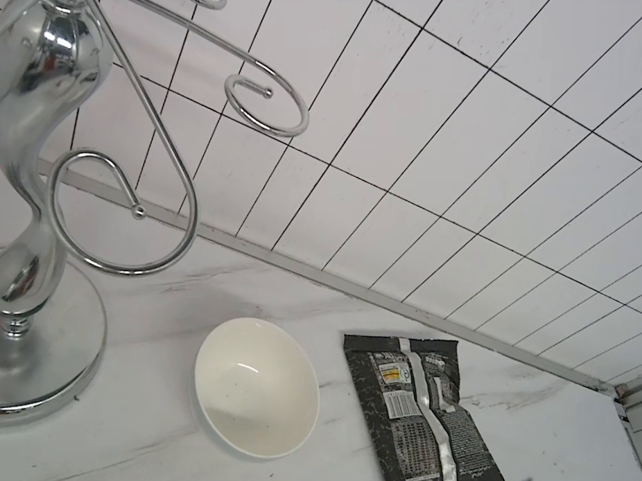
<question>What's the camera's distance to the black foil pouch at <437, 465>?
Options: 82.1 cm | 50.7 cm</question>
<answer>50.7 cm</answer>
<question>What's the camera's distance to the chrome stand at <7, 326>?
Options: 12.7 cm | 7.3 cm | 21.9 cm | 38.0 cm</question>
<answer>38.0 cm</answer>
<question>What's the camera's distance to the small white bowl at <256, 387>?
Options: 45.9 cm | 31.8 cm</question>
<answer>45.9 cm</answer>
<question>would the small white bowl at <256, 387> be more than 7.7 cm across
Options: Yes | No</question>
<answer>Yes</answer>
